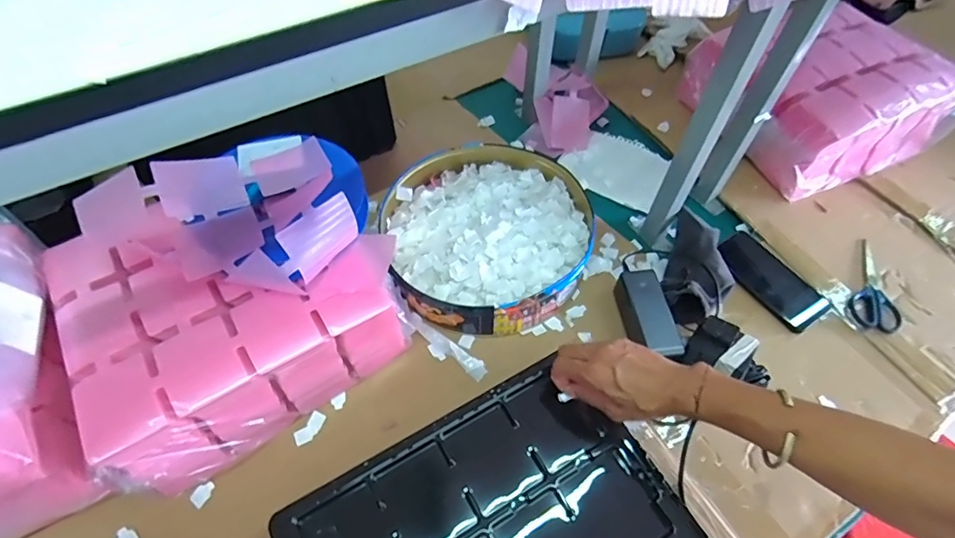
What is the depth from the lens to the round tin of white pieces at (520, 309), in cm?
73.9
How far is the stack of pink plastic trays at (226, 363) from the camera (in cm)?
62.0
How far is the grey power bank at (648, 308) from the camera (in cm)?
67.6
